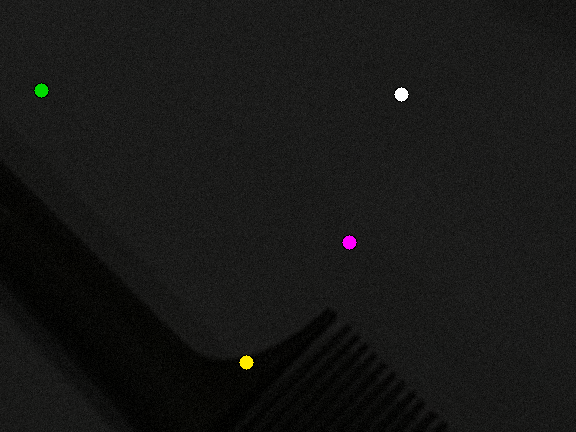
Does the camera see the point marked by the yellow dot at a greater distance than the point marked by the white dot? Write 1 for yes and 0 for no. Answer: 0
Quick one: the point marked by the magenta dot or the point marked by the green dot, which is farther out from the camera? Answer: point marked by the green dot
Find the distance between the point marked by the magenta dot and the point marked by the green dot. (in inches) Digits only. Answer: 3.7
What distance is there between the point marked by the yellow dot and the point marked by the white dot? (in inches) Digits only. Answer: 3.2
